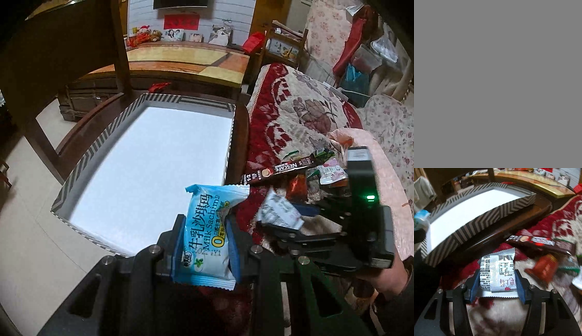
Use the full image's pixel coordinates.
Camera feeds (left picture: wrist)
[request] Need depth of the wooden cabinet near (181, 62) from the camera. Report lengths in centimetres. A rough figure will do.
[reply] ~59 centimetres
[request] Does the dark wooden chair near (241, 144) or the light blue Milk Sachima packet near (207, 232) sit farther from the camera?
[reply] the dark wooden chair
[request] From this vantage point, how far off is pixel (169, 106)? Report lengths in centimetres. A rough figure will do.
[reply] ~34 centimetres
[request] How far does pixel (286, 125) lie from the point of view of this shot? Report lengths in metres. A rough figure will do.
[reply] ~0.38 metres
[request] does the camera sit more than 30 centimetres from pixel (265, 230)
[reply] no
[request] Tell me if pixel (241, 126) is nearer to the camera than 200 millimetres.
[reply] no
